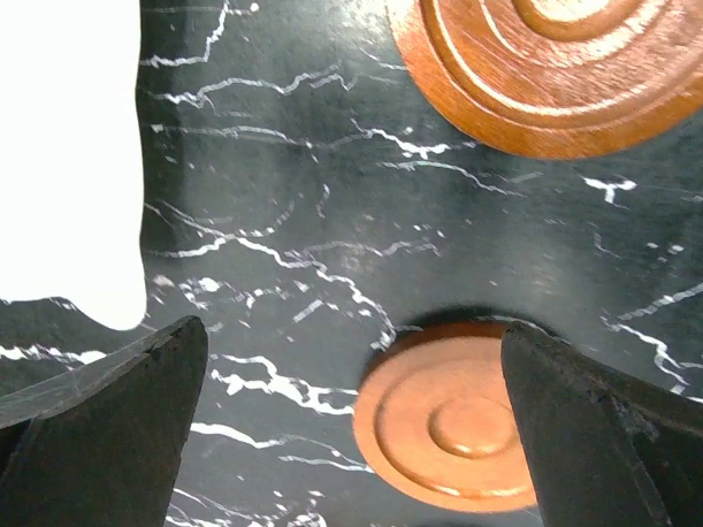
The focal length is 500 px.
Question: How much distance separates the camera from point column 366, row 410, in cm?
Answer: 22.6cm

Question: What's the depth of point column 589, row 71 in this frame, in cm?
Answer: 14.7cm

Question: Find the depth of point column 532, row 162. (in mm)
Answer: 171mm

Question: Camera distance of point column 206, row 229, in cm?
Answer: 20.7cm

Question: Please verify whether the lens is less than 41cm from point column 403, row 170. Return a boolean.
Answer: True

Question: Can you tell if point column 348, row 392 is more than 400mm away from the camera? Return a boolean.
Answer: False

